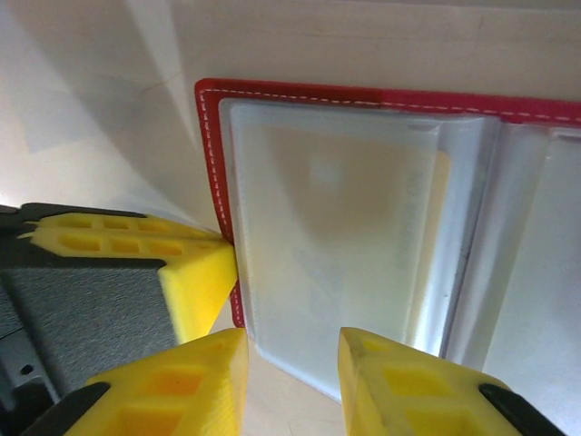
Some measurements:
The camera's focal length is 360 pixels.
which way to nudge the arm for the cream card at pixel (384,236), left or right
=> right
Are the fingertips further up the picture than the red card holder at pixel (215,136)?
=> no
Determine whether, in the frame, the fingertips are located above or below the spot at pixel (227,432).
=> above
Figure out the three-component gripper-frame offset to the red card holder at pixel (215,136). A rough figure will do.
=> left by 0.02 metres; up by 0.04 metres; forward by 0.04 metres
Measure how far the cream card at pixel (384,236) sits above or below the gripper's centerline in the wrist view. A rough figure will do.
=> up by 0.03 metres
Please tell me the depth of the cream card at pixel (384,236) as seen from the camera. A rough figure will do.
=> 0.08 metres
